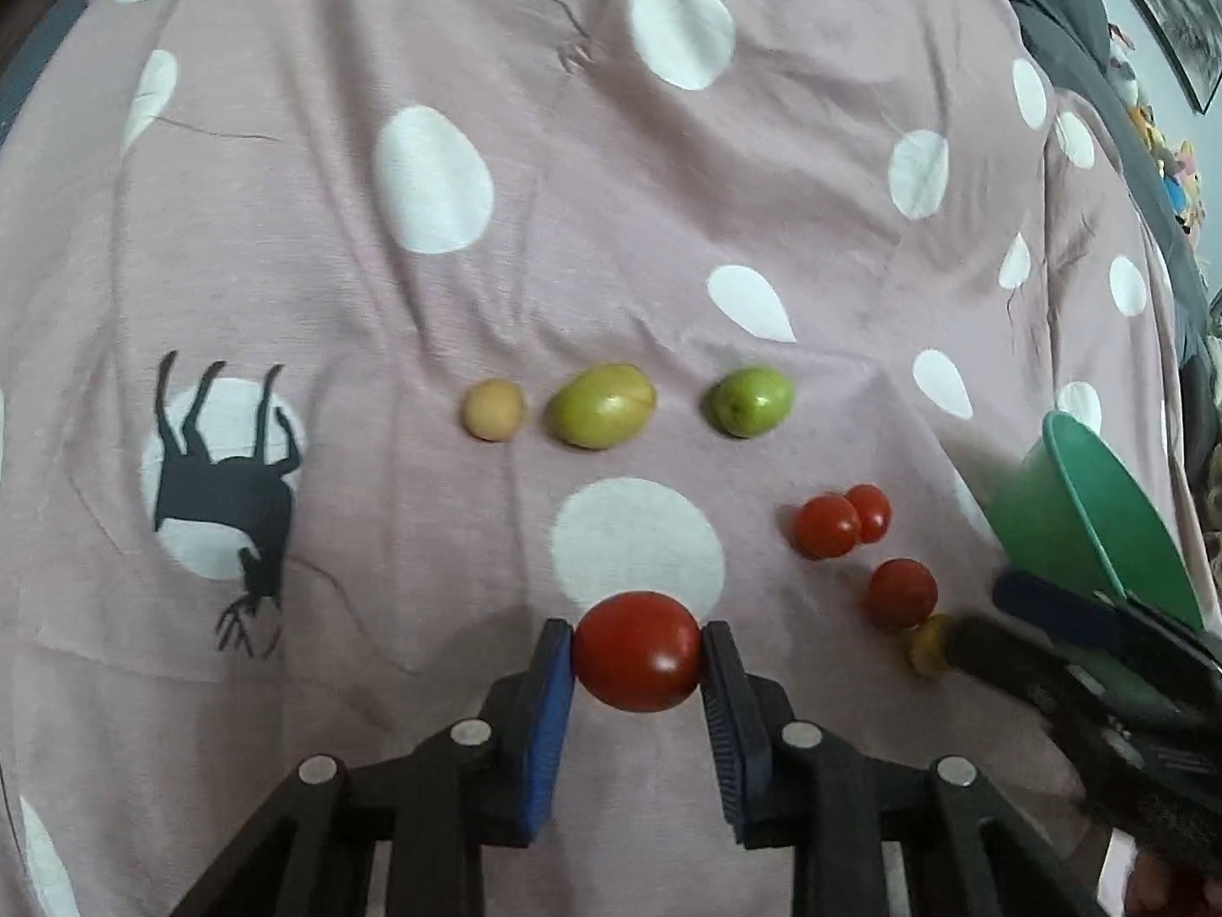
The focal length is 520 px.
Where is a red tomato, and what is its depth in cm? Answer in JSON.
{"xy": [639, 646], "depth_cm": 10.9}
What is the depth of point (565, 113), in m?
0.206
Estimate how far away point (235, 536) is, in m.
0.134
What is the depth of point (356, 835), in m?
0.061
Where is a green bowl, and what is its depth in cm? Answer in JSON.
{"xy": [1074, 520], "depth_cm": 17.3}
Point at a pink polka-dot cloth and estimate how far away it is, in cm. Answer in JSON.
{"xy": [287, 201], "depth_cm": 14.1}
